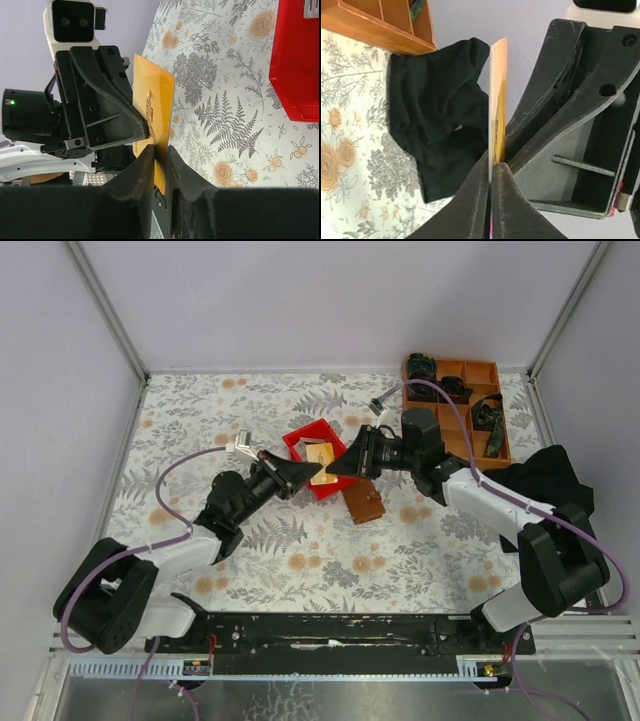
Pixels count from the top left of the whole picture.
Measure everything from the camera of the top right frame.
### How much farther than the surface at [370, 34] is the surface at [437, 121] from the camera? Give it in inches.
4.9 inches

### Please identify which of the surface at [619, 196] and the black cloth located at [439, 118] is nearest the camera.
the surface at [619, 196]

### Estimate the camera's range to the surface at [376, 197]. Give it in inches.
18.9 inches

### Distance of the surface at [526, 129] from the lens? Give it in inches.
7.4 inches

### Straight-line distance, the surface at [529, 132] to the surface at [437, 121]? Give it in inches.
17.0 inches

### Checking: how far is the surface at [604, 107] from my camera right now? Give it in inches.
7.7 inches

